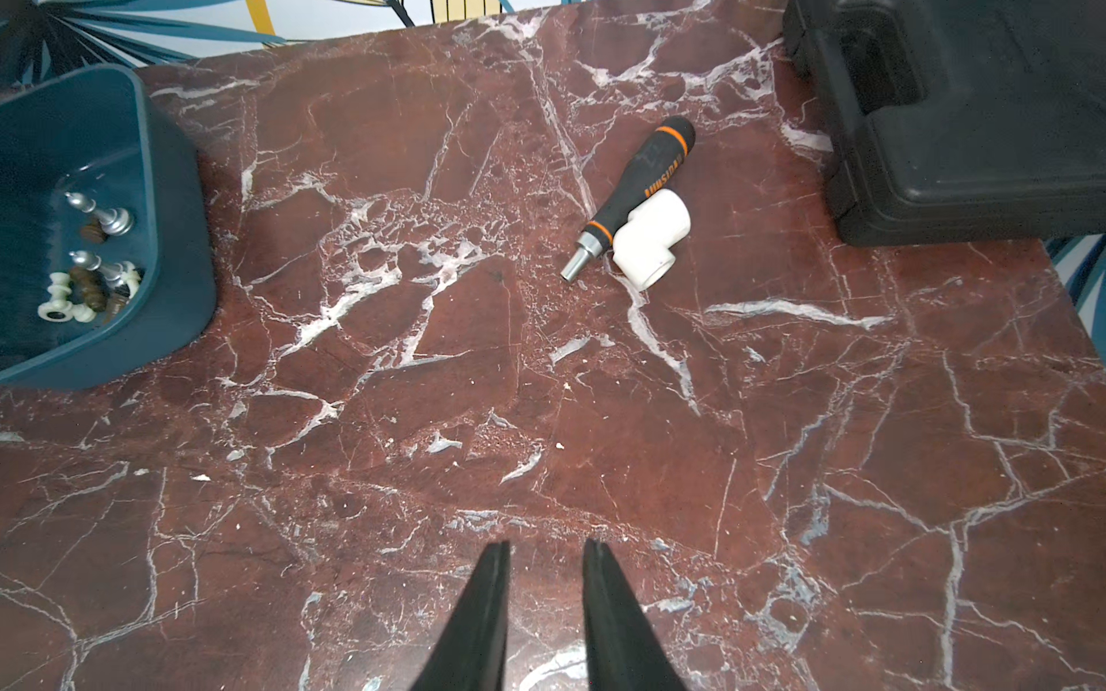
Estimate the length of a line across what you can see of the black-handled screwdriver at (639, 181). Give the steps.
Physical size ≈ 15.1 cm
Edges: (564, 278), (688, 120)
Size in pixels = sqrt((688 - 564)^2 + (278 - 120)^2) = 201 px
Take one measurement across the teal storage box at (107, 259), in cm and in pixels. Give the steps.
Physical size ≈ 24.9 cm
Edges: (107, 65), (107, 380)
Size in pixels = 380 - 65 = 315 px
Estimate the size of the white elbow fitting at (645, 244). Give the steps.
Physical size ≈ 6.1 cm
Edges: (619, 266), (687, 210)
Size in pixels = sqrt((687 - 619)^2 + (266 - 210)^2) = 88 px
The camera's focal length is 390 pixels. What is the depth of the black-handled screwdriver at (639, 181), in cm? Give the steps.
Depth = focal length * physical size / size in pixels = 390 * 15.1 / 201 = 29.3 cm
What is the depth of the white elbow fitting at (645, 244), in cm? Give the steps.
Depth = focal length * physical size / size in pixels = 390 * 6.1 / 88 = 27.0 cm
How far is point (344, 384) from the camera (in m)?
0.301
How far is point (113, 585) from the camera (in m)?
0.271
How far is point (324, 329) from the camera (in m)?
0.315
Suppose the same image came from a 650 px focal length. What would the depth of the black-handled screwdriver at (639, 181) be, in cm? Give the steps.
Depth = focal length * physical size / size in pixels = 650 * 15.1 / 201 = 48.8 cm
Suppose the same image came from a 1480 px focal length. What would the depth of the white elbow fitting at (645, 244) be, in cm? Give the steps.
Depth = focal length * physical size / size in pixels = 1480 * 6.1 / 88 = 102.6 cm
